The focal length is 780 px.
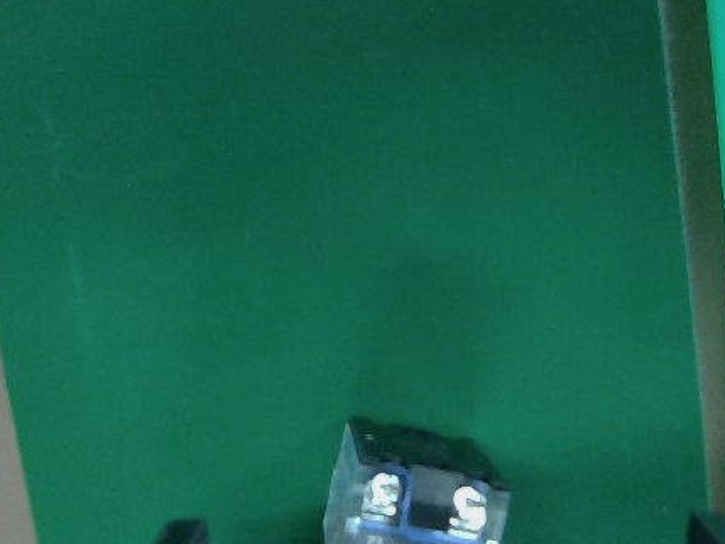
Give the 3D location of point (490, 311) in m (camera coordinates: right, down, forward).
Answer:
(0.028, 0.009, 0.169)

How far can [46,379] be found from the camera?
16.6cm

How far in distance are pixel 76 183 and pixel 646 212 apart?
0.120m

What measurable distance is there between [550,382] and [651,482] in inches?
1.32

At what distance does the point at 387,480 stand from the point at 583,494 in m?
0.052

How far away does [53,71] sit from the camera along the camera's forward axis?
0.158 m

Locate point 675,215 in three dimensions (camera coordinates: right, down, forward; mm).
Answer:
(68, -12, 168)

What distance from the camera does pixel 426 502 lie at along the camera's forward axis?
5.98 inches

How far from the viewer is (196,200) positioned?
163 millimetres

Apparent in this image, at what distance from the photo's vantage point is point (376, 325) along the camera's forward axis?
0.552 ft

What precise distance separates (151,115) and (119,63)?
1.2 centimetres

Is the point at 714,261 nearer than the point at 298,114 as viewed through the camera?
No

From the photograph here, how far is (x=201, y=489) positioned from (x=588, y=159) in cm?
10.9

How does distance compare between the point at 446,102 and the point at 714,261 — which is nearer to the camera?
the point at 446,102

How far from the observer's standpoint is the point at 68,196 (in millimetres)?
161

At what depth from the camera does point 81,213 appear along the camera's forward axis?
0.162m

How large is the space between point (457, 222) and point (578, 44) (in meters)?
0.046

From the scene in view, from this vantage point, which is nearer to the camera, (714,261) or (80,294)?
(80,294)

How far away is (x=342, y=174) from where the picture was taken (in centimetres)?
16.4

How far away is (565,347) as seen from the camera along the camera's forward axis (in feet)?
0.561

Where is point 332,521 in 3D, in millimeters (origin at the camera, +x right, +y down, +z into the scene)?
(-6, 51, 164)
